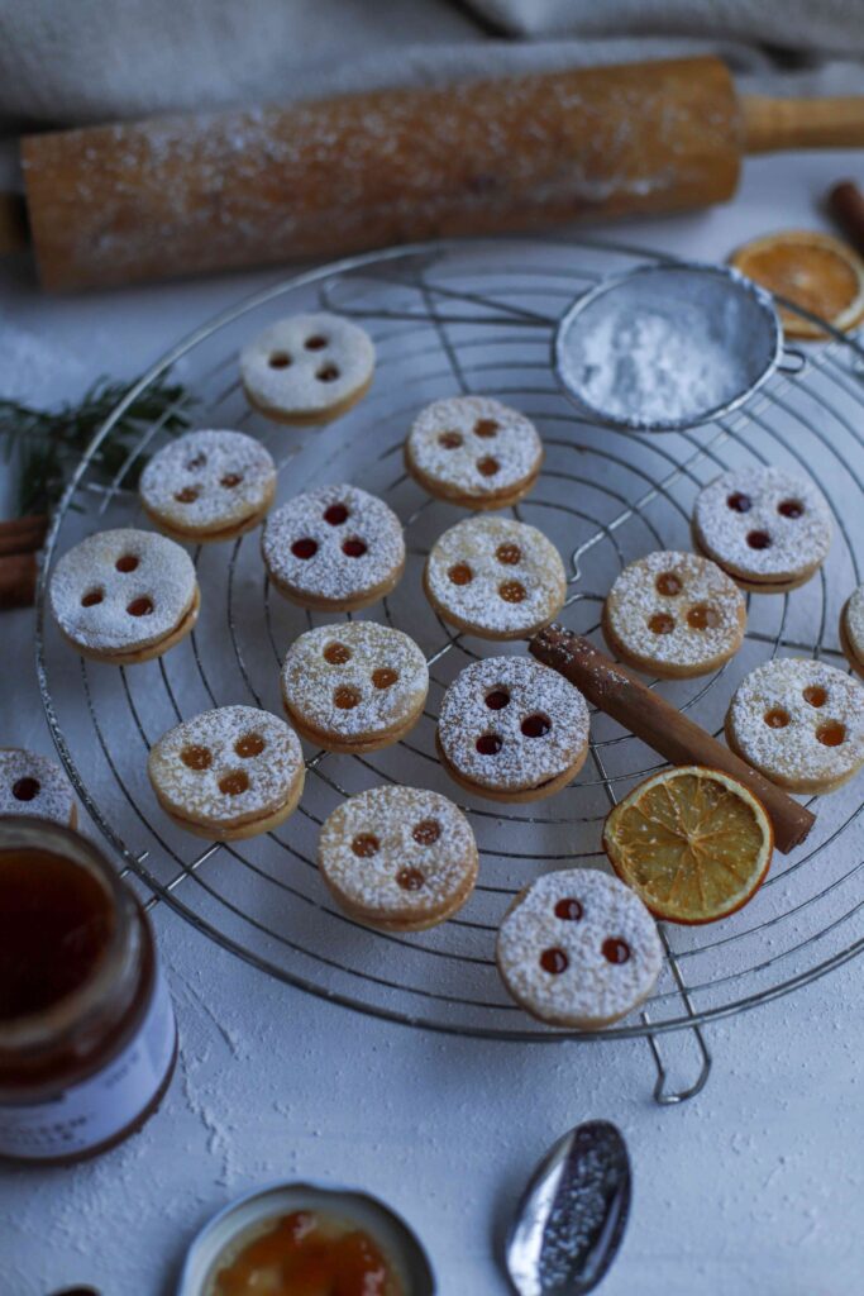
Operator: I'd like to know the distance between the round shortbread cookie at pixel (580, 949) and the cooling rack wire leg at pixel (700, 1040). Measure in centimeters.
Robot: 4.4
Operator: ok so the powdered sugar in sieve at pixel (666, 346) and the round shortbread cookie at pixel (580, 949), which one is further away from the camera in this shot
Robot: powdered sugar in sieve
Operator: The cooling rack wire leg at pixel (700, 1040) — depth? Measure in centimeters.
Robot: 53.6
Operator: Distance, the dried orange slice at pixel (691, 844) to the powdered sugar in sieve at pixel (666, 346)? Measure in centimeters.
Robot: 19.4
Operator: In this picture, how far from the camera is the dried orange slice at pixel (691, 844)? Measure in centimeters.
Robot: 54.1
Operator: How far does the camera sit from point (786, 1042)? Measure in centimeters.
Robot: 54.6
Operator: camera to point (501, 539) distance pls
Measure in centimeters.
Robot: 60.8
